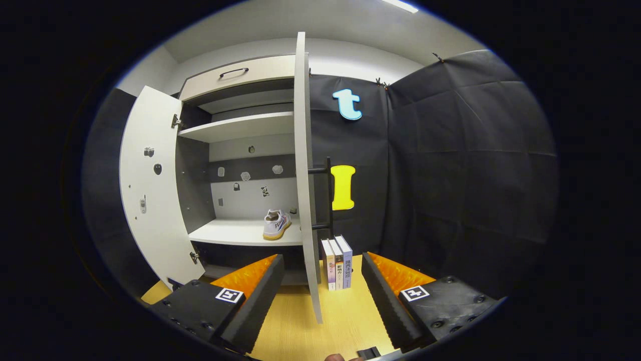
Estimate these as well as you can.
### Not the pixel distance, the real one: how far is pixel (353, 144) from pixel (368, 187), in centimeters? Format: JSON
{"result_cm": 34.0}

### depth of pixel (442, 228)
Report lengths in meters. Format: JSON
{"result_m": 0.614}

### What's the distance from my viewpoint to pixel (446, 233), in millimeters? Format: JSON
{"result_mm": 585}

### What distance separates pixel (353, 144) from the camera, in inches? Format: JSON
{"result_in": 39.7}

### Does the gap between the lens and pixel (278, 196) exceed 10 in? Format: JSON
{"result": true}

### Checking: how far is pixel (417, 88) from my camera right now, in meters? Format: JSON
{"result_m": 0.692}

